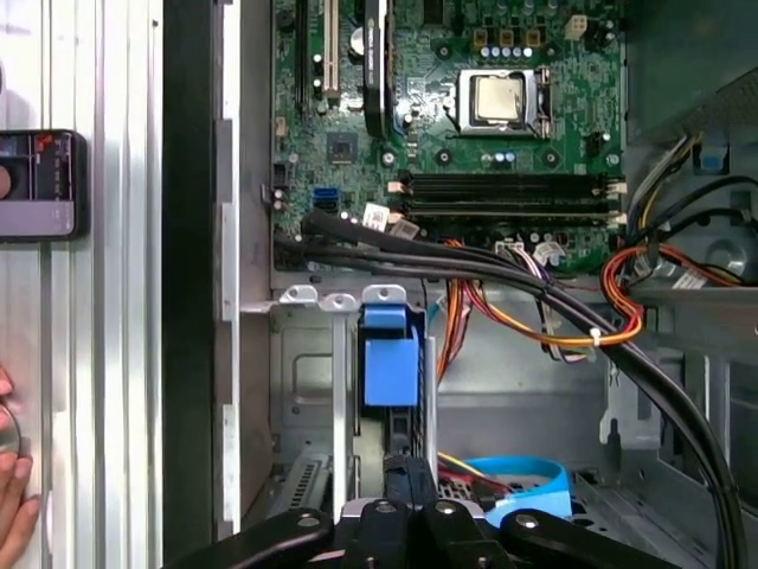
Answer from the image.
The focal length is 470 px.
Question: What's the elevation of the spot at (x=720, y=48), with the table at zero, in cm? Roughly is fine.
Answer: 10

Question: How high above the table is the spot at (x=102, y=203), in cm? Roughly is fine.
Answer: 0

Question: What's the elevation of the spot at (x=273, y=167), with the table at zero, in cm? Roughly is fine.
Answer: 2

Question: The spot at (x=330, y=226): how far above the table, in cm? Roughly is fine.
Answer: 8

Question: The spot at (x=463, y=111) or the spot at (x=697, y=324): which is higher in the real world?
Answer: spot at (x=697, y=324)

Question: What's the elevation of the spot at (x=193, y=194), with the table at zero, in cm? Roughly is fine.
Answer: 17

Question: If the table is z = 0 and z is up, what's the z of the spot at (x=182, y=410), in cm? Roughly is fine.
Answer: 17

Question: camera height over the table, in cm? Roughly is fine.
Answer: 34

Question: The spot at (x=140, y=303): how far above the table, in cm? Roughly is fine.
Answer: 0

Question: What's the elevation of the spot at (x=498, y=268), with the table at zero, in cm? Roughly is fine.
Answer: 8

